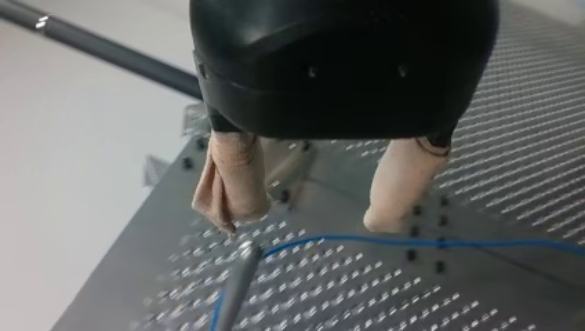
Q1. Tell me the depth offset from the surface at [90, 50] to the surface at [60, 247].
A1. -196 millimetres

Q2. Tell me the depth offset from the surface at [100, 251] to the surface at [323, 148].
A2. 129 millimetres

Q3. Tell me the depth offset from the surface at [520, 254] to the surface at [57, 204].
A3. -72 millimetres

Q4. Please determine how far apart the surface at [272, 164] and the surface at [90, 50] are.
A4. 297 millimetres

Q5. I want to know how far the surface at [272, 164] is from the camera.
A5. 442 millimetres

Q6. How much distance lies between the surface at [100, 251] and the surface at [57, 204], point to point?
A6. 76 millimetres

